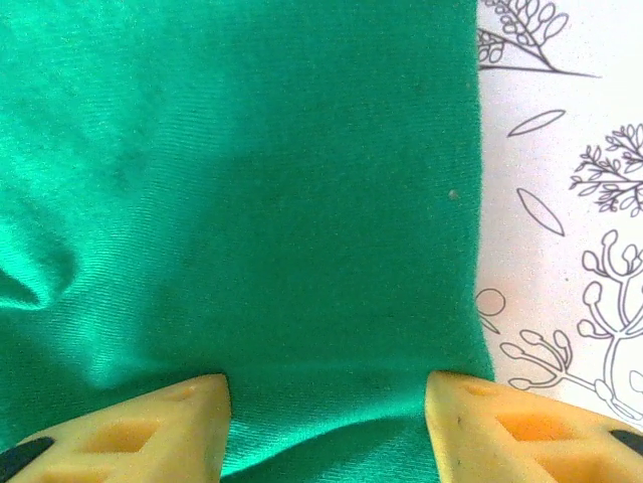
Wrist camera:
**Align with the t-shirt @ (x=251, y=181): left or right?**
I'd say left.

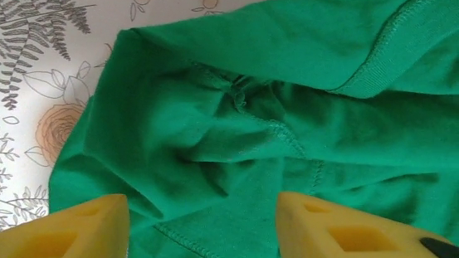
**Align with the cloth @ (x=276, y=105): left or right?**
I'd say right.

